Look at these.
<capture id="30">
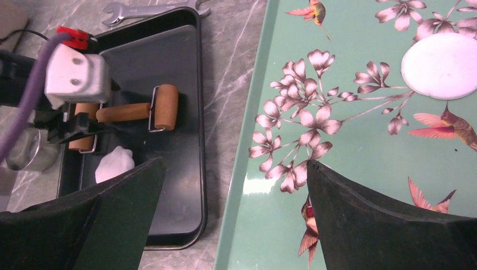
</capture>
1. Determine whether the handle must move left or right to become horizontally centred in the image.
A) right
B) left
A)
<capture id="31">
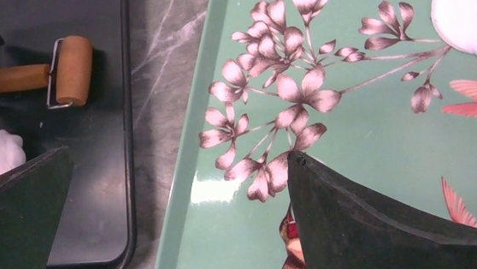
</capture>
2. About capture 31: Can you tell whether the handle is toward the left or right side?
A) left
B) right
A)
